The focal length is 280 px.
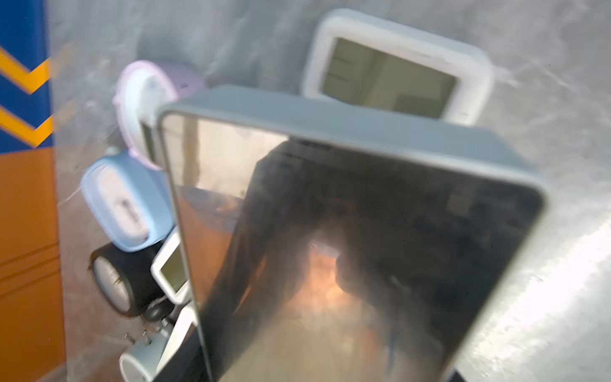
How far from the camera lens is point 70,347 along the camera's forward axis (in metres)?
0.656

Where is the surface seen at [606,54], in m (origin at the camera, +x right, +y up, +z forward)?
(0.131, 0.055, 0.118)

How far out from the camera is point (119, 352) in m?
0.508

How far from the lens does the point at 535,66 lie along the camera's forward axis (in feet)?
0.429

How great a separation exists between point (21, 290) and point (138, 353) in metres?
0.426

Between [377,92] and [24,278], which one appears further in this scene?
[24,278]

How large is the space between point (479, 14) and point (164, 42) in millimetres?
245

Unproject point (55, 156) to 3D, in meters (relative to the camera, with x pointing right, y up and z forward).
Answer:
(-0.378, 0.050, 0.429)

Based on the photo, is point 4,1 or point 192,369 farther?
point 4,1

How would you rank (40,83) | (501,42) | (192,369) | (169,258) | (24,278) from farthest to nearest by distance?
1. (24,278)
2. (40,83)
3. (169,258)
4. (501,42)
5. (192,369)

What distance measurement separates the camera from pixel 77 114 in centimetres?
36.1

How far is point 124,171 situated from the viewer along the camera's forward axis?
10.12 inches

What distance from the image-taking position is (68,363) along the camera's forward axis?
698 millimetres

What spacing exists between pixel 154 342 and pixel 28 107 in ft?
1.199

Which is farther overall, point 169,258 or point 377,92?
point 169,258

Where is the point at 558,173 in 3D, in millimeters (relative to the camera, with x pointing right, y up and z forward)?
(126, 8, 138)

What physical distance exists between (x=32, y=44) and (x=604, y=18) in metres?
0.575

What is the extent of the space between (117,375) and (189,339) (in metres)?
0.624

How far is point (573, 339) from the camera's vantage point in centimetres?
15.6

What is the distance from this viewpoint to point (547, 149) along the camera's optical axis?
138 millimetres

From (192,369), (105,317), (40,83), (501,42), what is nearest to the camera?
(192,369)

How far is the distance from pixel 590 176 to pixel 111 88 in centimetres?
40.6

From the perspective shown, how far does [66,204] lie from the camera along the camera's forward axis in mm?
455
